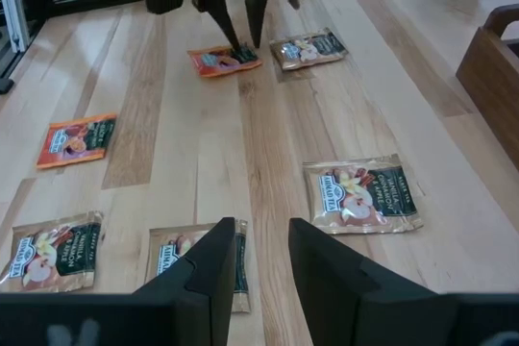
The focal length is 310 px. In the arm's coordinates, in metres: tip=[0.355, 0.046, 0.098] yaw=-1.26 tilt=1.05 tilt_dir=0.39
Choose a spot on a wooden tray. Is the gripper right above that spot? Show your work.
Wooden tray: pixel (497, 73)
Going straight down, the gripper lands at: (271, 317)
Gap right in the image ≈ 0.196 m
Gap up in the image ≈ 0.169 m
Image right, in the arm's axes = (cos(yaw), sin(yaw)) = (cos(-1.26), sin(-1.26)) = (0.306, -0.952)
Image up, in the arm's axes = (-sin(yaw), cos(yaw)) = (0.952, 0.306)
Move = gap right × image right + gap up × image up = 0.196 × (0.306, -0.952) + 0.169 × (0.952, 0.306) = (0.221, -0.135) m
New position = tip + move = (0.355, 0.046) + (0.221, -0.135) = (0.576, -0.089) m
Length of the move = √(0.221² + (-0.135)²) = 0.259 m
Lined up (within 0.02 m)? 0.259 ≥ 0.02, so no
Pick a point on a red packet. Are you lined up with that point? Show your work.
Red packet: pixel (76, 142)
Going straight down, the gripper lands at: (271, 317)
Gap right in the image ≈ -0.187 m
Gap up in the image ≈ 0.171 m
Image right, in the arm's axes = (cos(yaw), sin(yaw)) = (cos(-1.26), sin(-1.26)) = (0.306, -0.952)
Image up, in the arm's axes = (-sin(yaw), cos(yaw)) = (0.952, 0.306)
Move = gap right × image right + gap up × image up = -0.187 × (0.306, -0.952) + 0.171 × (0.952, 0.306) = (0.106, 0.230) m
New position = tip + move = (0.355, 0.046) + (0.106, 0.230) = (0.461, 0.276) m
Length of the move = √(0.106² + 0.230²) = 0.253 m
Lined up (within 0.02 m)? 0.253 ≥ 0.02, so no
